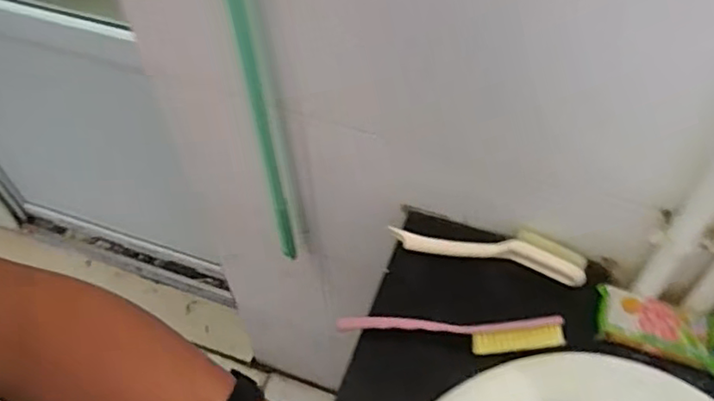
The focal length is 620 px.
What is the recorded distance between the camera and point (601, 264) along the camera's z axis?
0.69m

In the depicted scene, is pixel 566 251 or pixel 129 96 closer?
pixel 566 251

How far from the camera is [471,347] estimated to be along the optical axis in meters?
0.63

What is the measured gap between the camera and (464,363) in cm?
62.6

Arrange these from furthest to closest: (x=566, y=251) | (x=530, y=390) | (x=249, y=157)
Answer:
(x=249, y=157) → (x=566, y=251) → (x=530, y=390)

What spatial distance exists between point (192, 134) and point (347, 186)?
2.366 ft

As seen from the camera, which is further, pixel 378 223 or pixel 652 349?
pixel 378 223

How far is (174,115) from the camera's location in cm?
138.2

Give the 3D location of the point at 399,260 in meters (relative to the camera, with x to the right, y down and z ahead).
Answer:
(0.049, 0.068, 0.706)

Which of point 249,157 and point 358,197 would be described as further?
point 249,157

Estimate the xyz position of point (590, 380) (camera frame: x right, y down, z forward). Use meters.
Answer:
(0.225, 0.174, 0.594)

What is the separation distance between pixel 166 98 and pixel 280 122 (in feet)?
2.23

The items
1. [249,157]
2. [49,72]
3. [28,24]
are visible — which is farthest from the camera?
[249,157]

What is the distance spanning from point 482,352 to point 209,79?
36.39 inches

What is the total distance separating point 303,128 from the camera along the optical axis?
2.497ft

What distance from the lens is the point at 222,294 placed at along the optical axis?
59.12 inches

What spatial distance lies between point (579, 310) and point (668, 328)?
0.282 ft

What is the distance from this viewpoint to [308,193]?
32.75 inches

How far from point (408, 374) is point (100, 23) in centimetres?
69.2

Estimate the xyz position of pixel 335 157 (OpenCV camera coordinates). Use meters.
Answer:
(-0.028, -0.054, 0.776)

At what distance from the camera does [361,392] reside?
62.6 centimetres

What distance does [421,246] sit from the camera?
701 mm

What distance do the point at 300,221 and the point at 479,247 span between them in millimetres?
283
